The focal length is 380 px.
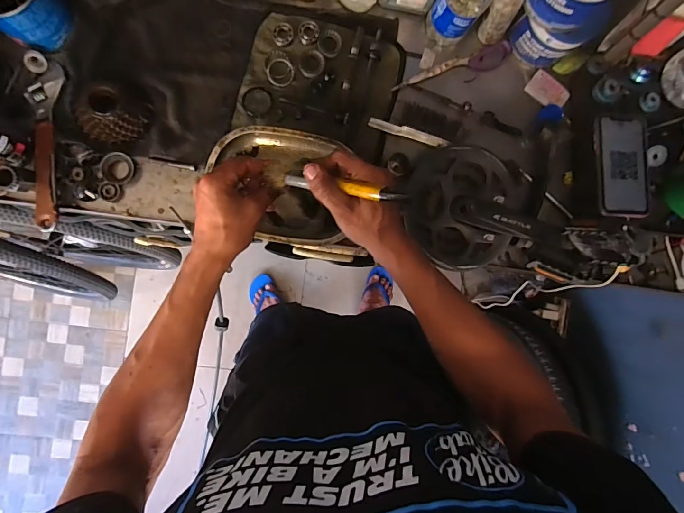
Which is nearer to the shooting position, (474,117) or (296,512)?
(296,512)

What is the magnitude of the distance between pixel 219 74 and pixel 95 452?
49.5 centimetres

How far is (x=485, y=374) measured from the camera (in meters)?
0.396

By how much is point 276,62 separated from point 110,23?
0.238 meters

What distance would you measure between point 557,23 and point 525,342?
0.798m

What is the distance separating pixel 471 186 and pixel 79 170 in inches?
22.29

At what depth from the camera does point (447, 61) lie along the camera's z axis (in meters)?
0.592

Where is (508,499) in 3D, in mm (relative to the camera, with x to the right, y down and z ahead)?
(92, 134, 209)

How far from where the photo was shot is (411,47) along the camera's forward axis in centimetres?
61.2

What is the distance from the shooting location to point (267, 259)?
1.429 metres

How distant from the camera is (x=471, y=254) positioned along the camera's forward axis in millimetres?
561

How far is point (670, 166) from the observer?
570 millimetres

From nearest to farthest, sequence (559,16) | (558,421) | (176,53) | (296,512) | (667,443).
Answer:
(296,512) → (558,421) → (559,16) → (176,53) → (667,443)

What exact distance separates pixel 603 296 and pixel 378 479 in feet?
3.405

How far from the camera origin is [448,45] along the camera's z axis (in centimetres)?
59.7

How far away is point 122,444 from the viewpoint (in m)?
0.355

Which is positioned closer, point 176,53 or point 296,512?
point 296,512

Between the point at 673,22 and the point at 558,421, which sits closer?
the point at 558,421

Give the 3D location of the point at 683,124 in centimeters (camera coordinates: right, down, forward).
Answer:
(51.7, -19.9, 57.6)

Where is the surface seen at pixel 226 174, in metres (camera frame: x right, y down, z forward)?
(-0.121, -0.086, 0.400)

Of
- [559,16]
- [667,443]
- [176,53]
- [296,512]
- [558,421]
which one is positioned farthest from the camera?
[667,443]

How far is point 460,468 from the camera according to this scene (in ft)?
0.755

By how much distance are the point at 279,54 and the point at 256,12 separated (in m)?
0.068
